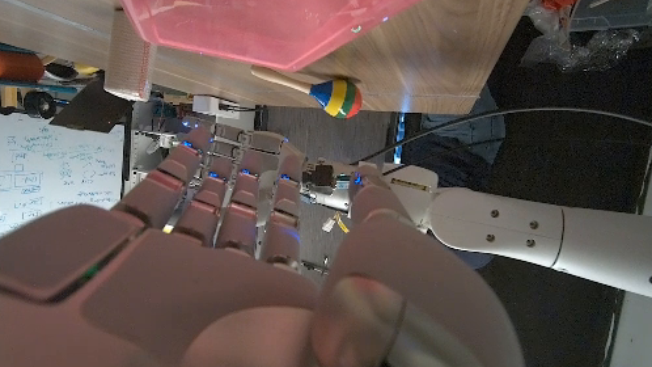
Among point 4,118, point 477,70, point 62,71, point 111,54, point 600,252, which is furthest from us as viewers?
point 4,118

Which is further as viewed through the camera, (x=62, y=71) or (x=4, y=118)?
(x=4, y=118)

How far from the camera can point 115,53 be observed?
264mm

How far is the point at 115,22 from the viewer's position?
26.5 centimetres

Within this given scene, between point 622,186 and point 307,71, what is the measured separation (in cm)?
157.0

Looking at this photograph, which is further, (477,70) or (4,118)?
(4,118)

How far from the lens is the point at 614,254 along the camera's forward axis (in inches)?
11.97

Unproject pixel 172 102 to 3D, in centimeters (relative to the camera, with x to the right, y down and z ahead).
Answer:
(-109.9, -53.0, 193.4)

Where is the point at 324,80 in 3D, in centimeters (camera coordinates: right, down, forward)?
(-0.6, -16.3, 49.6)

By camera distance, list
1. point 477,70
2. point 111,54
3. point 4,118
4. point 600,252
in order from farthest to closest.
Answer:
point 4,118, point 477,70, point 600,252, point 111,54

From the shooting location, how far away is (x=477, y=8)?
0.23 m

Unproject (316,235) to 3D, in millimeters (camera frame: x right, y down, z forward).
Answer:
(-78, 319, 1951)

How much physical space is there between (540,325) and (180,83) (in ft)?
6.50

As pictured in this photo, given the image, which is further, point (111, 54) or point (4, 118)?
point (4, 118)

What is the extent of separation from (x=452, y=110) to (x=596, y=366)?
168.2cm

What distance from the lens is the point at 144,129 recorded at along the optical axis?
188.6 centimetres

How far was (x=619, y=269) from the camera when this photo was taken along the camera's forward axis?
305 millimetres

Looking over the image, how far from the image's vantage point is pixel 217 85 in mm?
633

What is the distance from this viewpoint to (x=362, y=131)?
1.84 metres

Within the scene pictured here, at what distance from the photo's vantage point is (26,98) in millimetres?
555

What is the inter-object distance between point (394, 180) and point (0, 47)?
2.530 feet

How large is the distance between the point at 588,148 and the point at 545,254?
1.43m

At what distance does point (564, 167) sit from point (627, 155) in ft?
0.67
